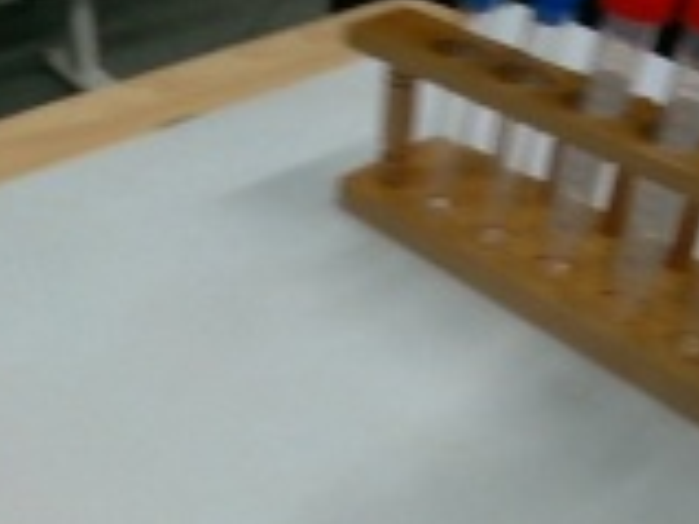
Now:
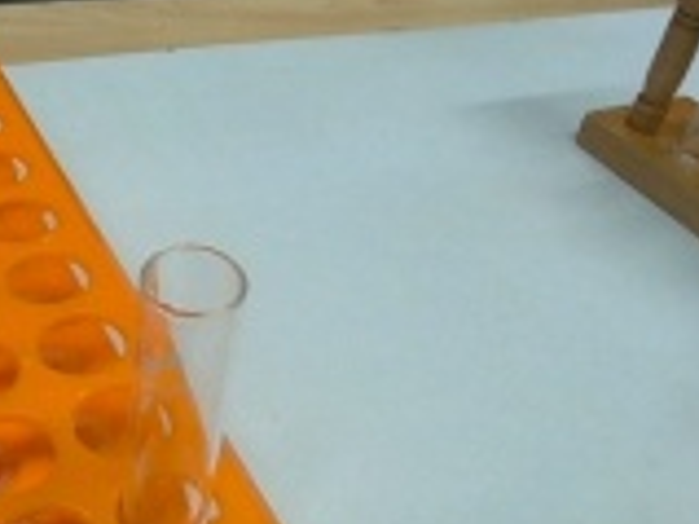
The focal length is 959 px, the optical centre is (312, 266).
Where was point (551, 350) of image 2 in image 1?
[306, 439]
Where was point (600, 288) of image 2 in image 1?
[357, 359]
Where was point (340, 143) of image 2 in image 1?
[103, 267]
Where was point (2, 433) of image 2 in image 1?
out of view
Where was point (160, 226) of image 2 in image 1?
out of view
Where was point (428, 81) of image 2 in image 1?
[195, 176]
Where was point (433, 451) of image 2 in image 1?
out of view
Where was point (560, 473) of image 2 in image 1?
out of view
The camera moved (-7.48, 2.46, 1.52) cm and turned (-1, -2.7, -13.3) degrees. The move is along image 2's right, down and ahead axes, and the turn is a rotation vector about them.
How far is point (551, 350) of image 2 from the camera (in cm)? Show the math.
Same point in image 1: (306, 439)
Lens distortion: small
Corrected for the turn = (306, 439) rotated by (1, 2.7, 13.3) degrees = (313, 421)
Shift in x = 313 - 551 = -238 px
Pixels from centre = 313 - 312 = 1 px
Depth = (focal length * move right - pixels from centre * move ahead) / shift = (959 * (-7.48) - 1 * 1.52) / (-238) = (-7173.32 - 1.52) / (-238) = -7174.84 / (-238) = 30.1 cm
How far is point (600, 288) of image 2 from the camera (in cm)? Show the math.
Same point in image 1: (357, 359)
Lens distortion: small
Corrected for the turn = (357, 359) rotated by (1, 2.7, 13.3) degrees = (381, 356)
Shift in x = 381 - 600 = -219 px
Pixels from centre = 381 - 312 = 69 px
Depth = (focal length * move right - pixels from centre * move ahead) / shift = (959 * (-7.48) - 69 * 1.52) / (-219) = (-7173.32 - 104.88) / (-219) = -7278.2 / (-219) = 33.2 cm
